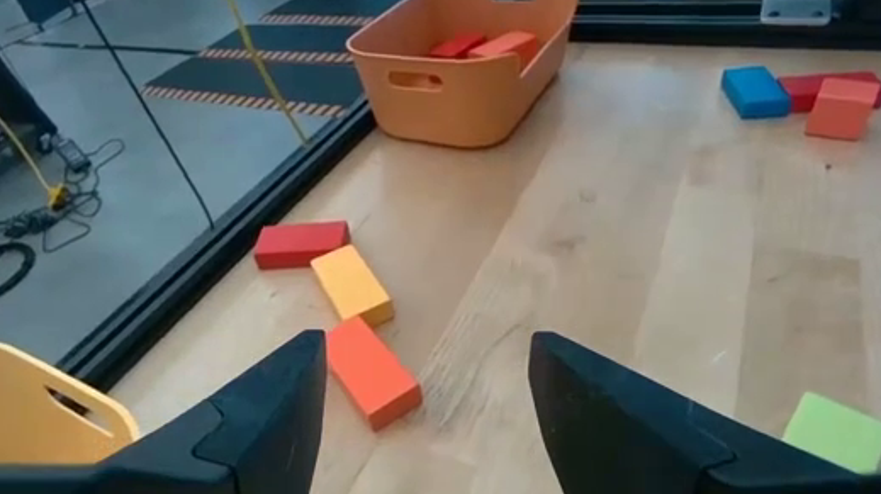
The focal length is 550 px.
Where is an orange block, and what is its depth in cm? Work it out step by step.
Location: (382, 387)
Edges: (345, 390), (393, 354)
Span in pixels = sqrt((393 - 345)^2 + (390 - 354)^2) = 60 px
Real span ≈ 2.9 cm
Depth = focal length * real span / span in pixels = 550 * 2.9 / 60 = 26.6 cm
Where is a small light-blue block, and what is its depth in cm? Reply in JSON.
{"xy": [756, 94], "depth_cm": 40.4}
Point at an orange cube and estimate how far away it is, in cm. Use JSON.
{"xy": [521, 39], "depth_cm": 50.6}
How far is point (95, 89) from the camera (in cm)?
319.3
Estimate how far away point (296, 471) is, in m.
0.083
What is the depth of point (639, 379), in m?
0.083
